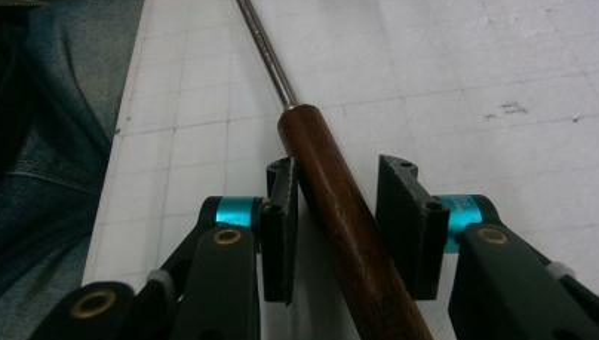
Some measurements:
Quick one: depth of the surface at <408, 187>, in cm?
about 7.5 cm
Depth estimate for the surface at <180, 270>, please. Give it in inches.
about 2.7 in
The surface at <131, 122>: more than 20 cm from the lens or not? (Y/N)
N
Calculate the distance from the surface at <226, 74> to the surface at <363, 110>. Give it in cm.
about 6.6 cm
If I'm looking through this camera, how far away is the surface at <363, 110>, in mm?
about 130 mm
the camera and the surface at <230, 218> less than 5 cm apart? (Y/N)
N
